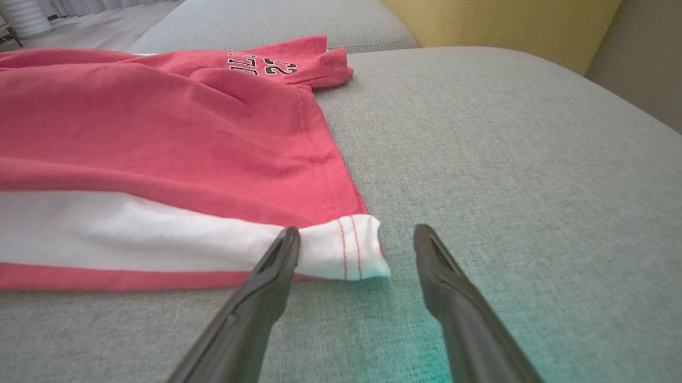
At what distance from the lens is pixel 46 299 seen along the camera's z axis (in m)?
0.119

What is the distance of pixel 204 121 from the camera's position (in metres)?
0.155

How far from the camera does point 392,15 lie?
0.593 meters

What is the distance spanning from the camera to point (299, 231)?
116mm

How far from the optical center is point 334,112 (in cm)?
22.8

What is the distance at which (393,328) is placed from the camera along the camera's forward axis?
10.8 centimetres

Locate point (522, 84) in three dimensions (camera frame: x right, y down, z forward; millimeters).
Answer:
(177, -104, 276)

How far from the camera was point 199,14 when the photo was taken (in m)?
0.577

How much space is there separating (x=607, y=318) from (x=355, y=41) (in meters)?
0.505

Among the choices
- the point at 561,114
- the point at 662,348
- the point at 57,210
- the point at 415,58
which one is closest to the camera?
the point at 662,348

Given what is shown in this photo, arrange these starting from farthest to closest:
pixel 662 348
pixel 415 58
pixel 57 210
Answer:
pixel 415 58
pixel 57 210
pixel 662 348

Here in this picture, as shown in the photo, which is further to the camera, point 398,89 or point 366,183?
point 398,89

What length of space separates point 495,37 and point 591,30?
7.00 inches

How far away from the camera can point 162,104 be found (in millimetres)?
151

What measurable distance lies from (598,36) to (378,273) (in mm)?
644

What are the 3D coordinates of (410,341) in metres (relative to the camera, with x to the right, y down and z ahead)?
(0.026, 0.057, 0.104)

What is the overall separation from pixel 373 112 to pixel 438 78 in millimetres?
98

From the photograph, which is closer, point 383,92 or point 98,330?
point 98,330

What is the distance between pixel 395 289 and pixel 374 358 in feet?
0.096

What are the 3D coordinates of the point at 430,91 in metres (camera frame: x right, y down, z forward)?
(0.080, -0.088, 0.257)

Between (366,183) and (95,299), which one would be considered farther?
(366,183)

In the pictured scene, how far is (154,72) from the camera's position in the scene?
151 mm

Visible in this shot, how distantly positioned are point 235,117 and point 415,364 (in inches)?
6.14
